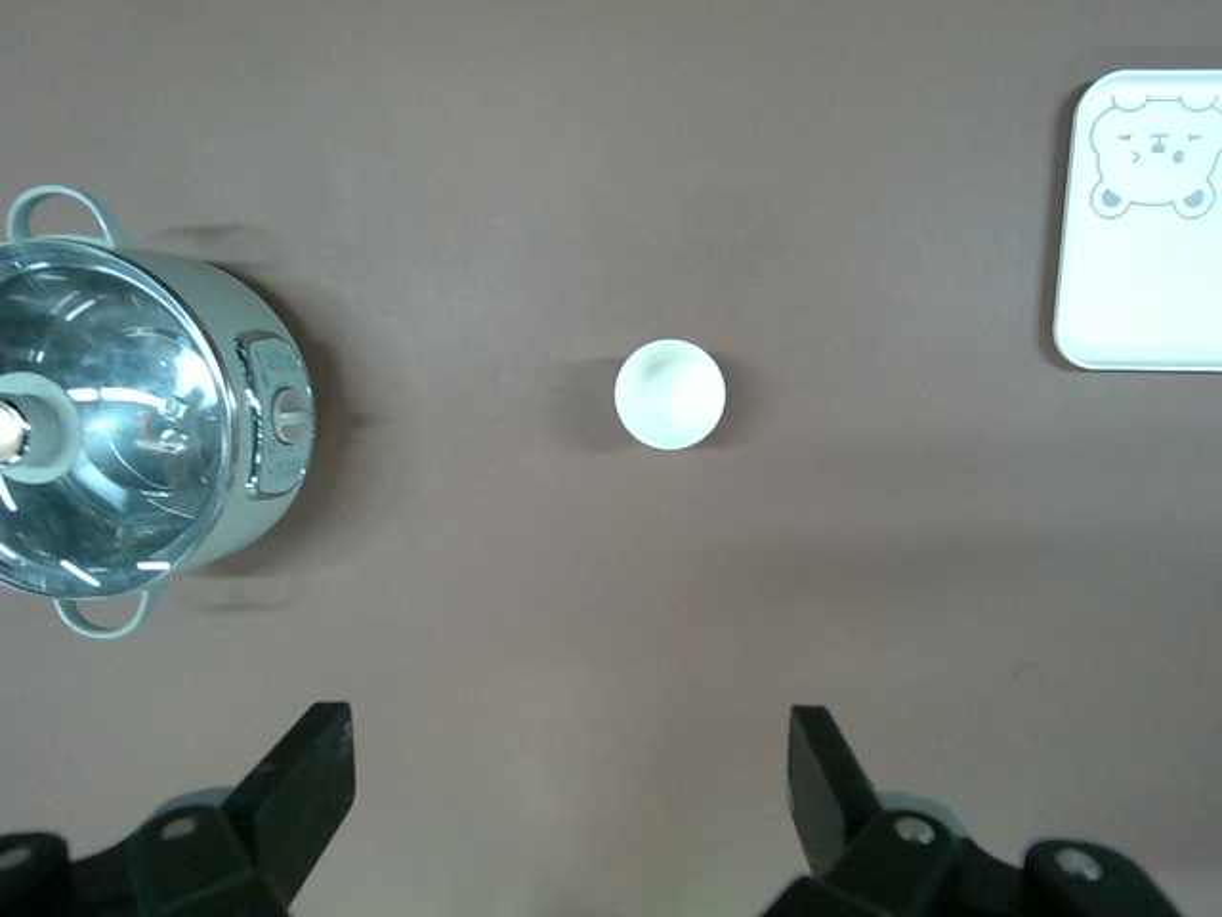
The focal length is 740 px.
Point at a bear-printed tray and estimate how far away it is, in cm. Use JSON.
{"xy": [1148, 289], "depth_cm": 57.3}
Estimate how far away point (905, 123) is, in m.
0.57
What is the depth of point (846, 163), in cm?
57.4
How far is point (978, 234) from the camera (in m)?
0.58
